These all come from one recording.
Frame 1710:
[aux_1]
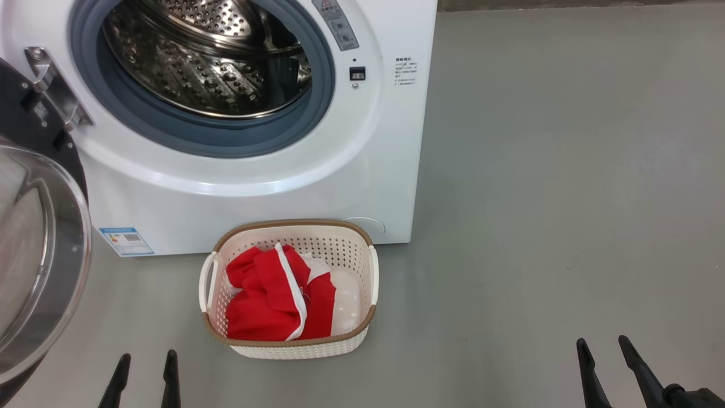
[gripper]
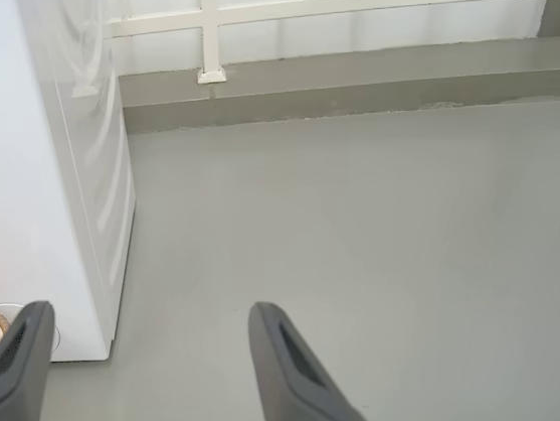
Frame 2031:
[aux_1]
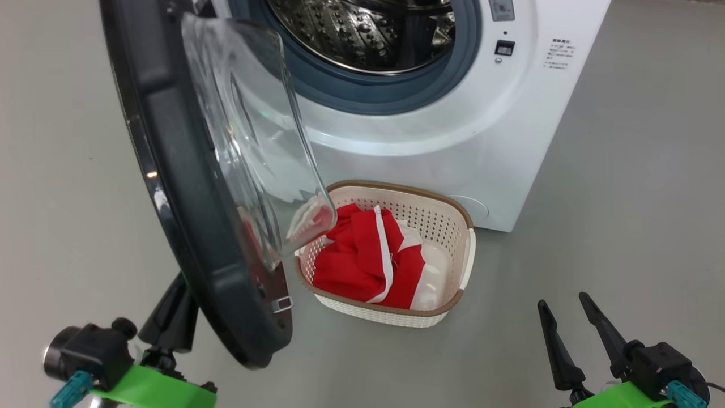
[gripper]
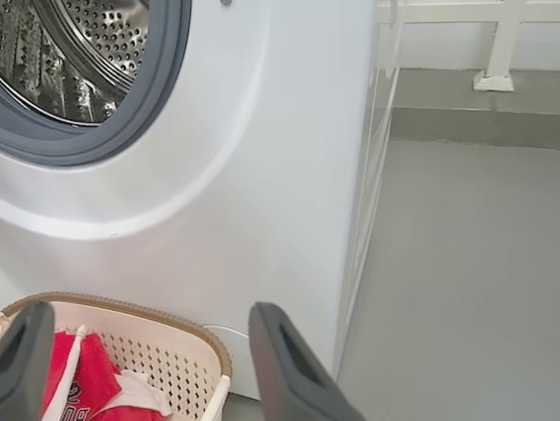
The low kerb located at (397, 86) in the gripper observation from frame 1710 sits 1.368 m from the camera.
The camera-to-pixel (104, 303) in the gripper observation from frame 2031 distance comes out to 0.551 m.
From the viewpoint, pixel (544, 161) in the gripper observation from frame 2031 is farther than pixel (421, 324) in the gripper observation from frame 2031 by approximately 0.407 m.
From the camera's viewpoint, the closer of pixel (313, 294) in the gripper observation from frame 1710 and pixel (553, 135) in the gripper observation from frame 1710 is pixel (313, 294) in the gripper observation from frame 1710.
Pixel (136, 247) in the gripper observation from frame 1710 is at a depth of 0.883 m.
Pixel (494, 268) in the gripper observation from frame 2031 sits 0.866 m from the camera.
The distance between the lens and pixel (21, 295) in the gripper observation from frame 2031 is 0.600 m.
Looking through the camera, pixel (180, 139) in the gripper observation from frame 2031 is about 0.446 m away.
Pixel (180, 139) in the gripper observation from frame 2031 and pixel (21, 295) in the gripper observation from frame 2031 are 0.345 m apart.
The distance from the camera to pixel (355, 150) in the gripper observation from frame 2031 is 0.400 m.
